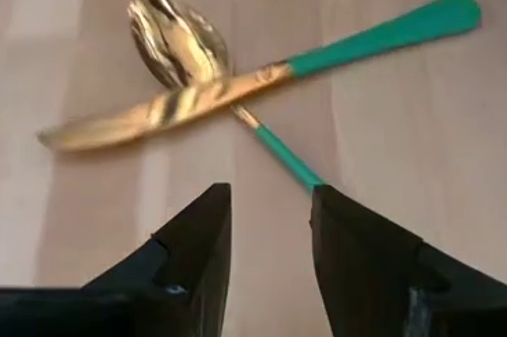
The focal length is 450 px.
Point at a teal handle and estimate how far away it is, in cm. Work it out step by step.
Location: (449, 15)
Endpoints: (291, 68), (479, 6)
Apparent span = sqrt((479 - 291)^2 + (68 - 6)^2) = 198 px
Actual span ≈ 10.2 cm
Depth = focal length * actual span / apparent span = 450 * 10.2 / 198 = 23.2 cm
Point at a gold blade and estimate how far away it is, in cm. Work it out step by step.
Location: (185, 104)
Endpoints: (49, 147), (290, 72)
Apparent span = sqrt((290 - 49)^2 + (147 - 72)^2) = 252 px
Actual span ≈ 13.1 cm
Depth = focal length * actual span / apparent span = 450 * 13.1 / 252 = 23.4 cm
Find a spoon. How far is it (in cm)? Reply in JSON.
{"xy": [181, 49], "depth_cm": 22.5}
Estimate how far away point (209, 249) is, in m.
0.072
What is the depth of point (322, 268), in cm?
9.2
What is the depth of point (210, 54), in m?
0.227
